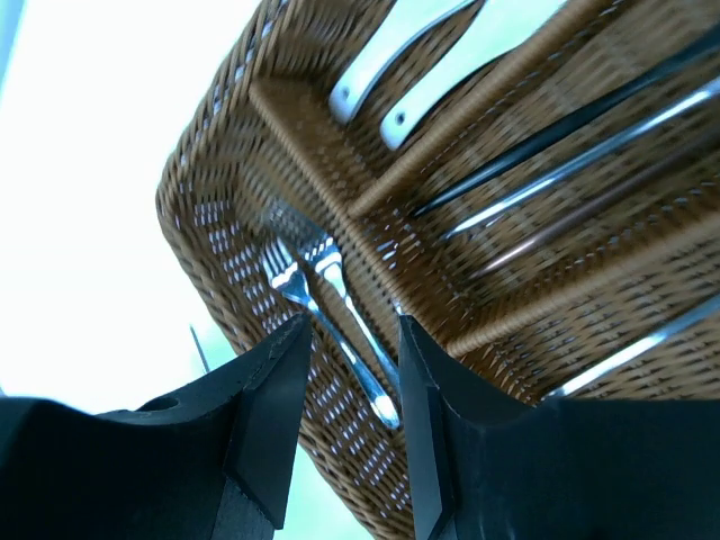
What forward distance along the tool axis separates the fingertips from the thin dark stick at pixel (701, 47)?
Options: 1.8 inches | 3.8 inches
3.8 inches
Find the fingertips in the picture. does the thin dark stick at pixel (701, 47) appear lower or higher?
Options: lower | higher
higher
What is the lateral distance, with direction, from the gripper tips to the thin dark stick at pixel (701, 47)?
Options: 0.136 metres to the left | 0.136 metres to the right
0.136 metres to the right
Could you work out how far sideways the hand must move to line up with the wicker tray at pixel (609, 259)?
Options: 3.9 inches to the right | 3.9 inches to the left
3.9 inches to the right
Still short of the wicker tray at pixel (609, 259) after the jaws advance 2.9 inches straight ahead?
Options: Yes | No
No
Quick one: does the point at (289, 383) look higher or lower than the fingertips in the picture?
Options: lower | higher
lower
